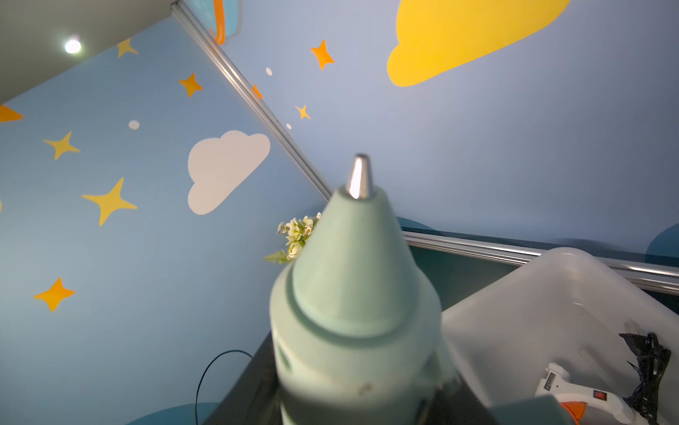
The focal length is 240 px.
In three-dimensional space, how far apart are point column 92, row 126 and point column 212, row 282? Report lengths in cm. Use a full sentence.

The distance from point column 92, row 126 to point column 212, row 282 is 47.0 centimeters.

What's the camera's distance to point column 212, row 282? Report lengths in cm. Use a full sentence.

Point column 212, row 282 sits 71.7 centimeters from the camera.

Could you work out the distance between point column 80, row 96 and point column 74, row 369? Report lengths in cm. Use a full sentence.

Going straight from point column 80, row 96 to point column 74, row 369 covers 59.8 centimeters.

